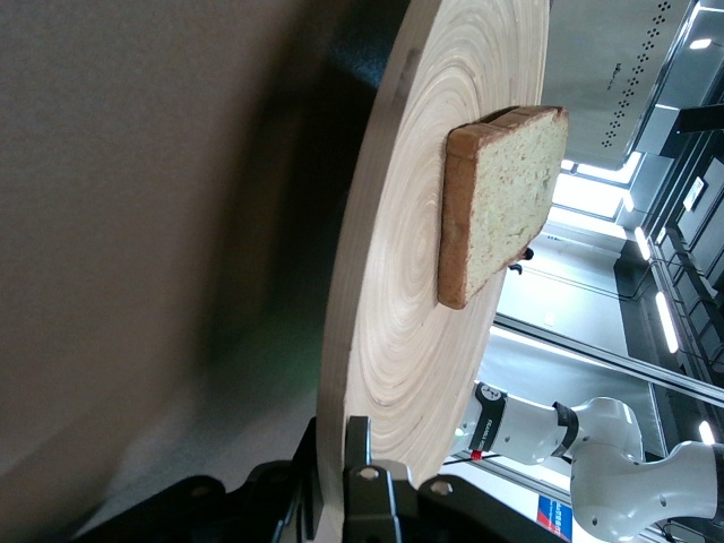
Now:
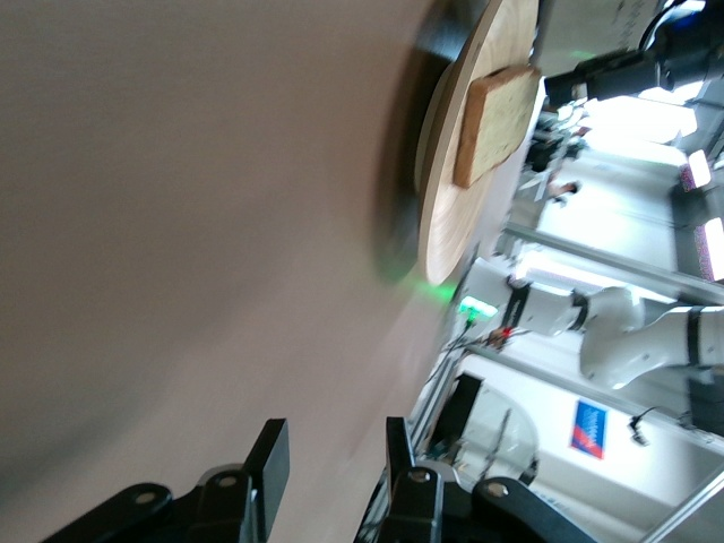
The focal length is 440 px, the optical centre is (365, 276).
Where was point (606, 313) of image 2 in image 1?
[600, 436]
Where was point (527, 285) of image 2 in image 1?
[503, 396]
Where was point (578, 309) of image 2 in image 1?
[564, 429]
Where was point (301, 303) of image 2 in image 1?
out of view
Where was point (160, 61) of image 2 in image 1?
out of view
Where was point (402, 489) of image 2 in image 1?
on the gripper
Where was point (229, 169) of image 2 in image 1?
out of view
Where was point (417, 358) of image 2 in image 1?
hidden
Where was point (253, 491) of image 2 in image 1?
on the gripper
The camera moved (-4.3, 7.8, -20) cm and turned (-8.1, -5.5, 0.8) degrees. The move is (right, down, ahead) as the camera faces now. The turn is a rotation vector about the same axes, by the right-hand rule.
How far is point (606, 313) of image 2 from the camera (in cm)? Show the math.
Same point in image 1: (600, 436)
Lens distortion: small
With the camera's turn undone = (600, 436) rotated by (8.1, 5.5, -0.8) degrees = (648, 372)
Parallax in y = 372 - 313 = 59 px
Pixels from centre = 372 - 276 = 96 px
Depth = (focal length * move down - pixels from centre * move ahead) / parallax = (440 * 7.8 - 96 * (-20)) / 59 = (3432 - (-1920)) / 59 = 5352 / 59 = 90.7 cm
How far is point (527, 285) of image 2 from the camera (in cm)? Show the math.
Same point in image 1: (503, 396)
Lens distortion: small
With the camera's turn undone = (503, 396) rotated by (8.1, 5.5, -0.8) degrees = (548, 332)
Parallax in y = 332 - 285 = 47 px
Pixels from centre = 332 - 276 = 56 px
Depth = (focal length * move down - pixels from centre * move ahead) / parallax = (440 * 7.8 - 56 * (-20)) / 47 = (3432 - (-1120)) / 47 = 4552 / 47 = 96.9 cm
